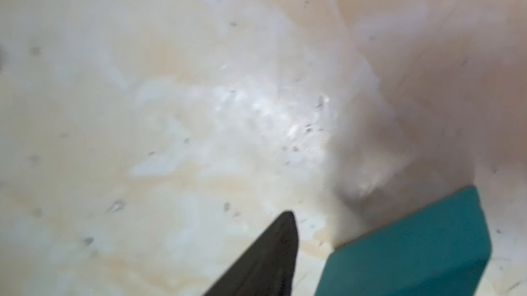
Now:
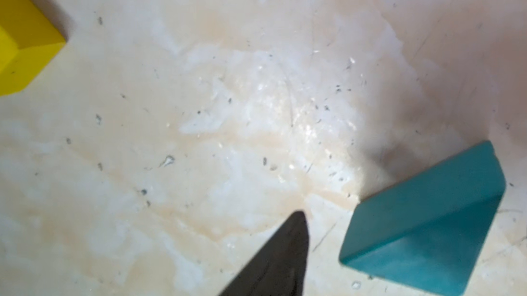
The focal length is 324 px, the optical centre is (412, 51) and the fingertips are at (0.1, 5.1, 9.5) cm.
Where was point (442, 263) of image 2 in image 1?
out of view
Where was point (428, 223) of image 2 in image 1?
[406, 289]
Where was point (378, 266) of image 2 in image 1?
out of view
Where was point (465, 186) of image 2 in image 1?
[448, 245]
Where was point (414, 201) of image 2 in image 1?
[392, 258]
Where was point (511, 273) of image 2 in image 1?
out of view
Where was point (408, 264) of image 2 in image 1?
out of view
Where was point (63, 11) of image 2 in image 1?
out of view
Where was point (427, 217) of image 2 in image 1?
[406, 281]
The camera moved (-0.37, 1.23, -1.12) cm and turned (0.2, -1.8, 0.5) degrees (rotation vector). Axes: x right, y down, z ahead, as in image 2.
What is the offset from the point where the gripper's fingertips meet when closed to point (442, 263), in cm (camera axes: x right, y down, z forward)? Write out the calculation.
Match in image 1: out of view, so can't triangulate
Depth ≈ 10.9 cm
Right of the camera ≈ 1.0 cm
Down from the camera ≈ 6.7 cm
From the fingertips = (right, down, depth) − fingertips = (1.0, 6.7, 10.9) − (0.1, 5.1, 9.5) = (0.9, 1.6, 1.4) cm
Between the fingers? no
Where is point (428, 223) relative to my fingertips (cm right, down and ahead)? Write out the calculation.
Match in image 1: (406, 289)
Lens distortion: small
Corrected for the turn = (406, 289) rotated by (-0.2, 1.8, -0.5) degrees = (418, 291)
Shift in y = 291 − 223 = 68 px
Pixels from centre = 291 − 51 = 240 px
Depth = (focal length × move down − pixels from centre × move ahead) ÷ shift = (324 × 1.23 − 240 × (-1.12)) ÷ 68 = (398.52 − (-268.8)) ÷ 68 = 667.32 ÷ 68 = 9.8 cm
Right of the camera ≈ 0.5 cm
Down from the camera ≈ 4.9 cm
From the fingertips = (right, down, depth) − fingertips = (0.5, 4.9, 9.8) − (0.1, 5.1, 9.5) = (0.4, -0.2, 0.3) cm
Between the fingers? yes
